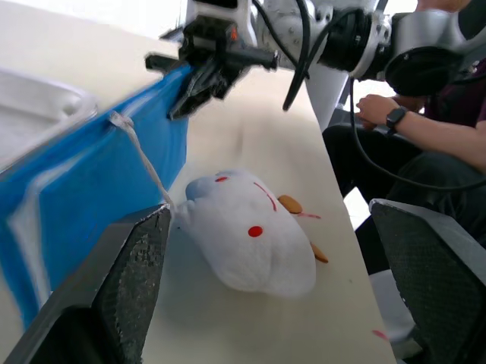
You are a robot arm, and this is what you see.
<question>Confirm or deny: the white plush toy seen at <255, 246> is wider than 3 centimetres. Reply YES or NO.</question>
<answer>YES</answer>
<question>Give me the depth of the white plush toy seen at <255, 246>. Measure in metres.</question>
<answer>approximately 0.165 metres</answer>
